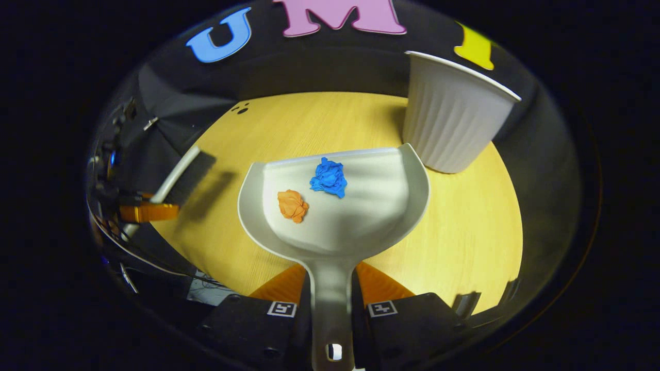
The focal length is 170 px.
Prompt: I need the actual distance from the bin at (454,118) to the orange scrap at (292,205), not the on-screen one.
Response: I'd say 235 millimeters.

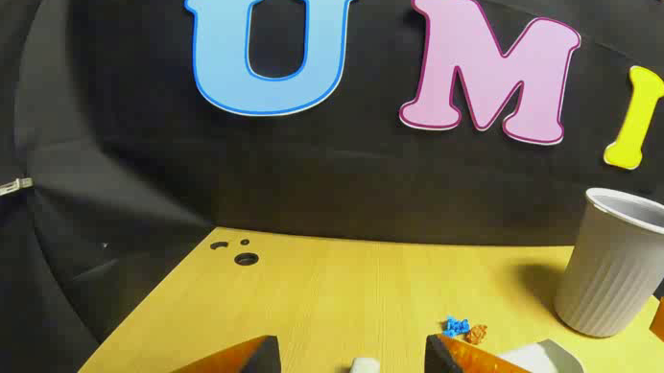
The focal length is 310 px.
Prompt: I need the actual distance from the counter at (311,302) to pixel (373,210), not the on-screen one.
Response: I'd say 263 millimeters.

